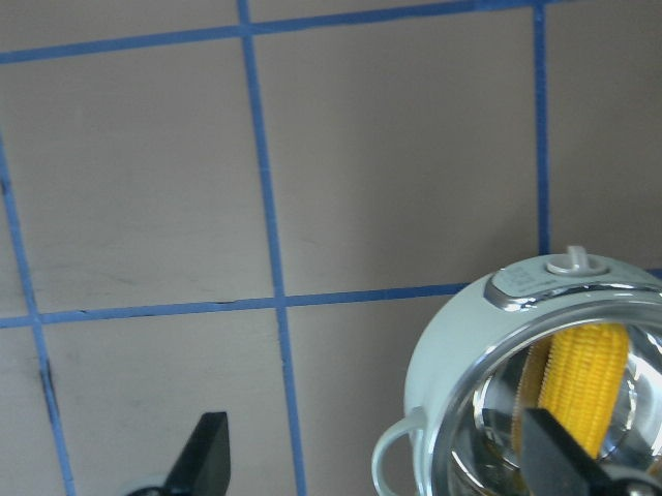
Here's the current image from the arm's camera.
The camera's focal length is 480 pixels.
spatial distance the surface at column 513, row 217 to the surface at column 22, row 124 = 45 cm.
true distance the surface at column 174, row 94 to the surface at column 357, row 113 = 16 cm.
depth of the surface at column 639, row 144 = 41 cm.
distance from camera to the surface at column 385, row 147 = 42 cm.
